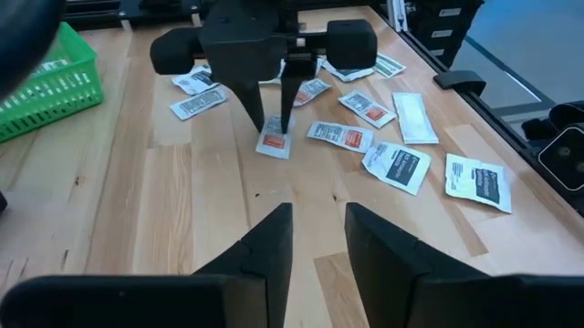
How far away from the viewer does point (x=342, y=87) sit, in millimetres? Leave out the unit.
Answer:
369
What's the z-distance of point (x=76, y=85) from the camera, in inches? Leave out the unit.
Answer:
12.2
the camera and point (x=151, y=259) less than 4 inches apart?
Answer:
no
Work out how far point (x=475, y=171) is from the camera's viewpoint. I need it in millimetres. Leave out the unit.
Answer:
277
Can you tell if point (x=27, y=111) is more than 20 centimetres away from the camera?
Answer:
yes
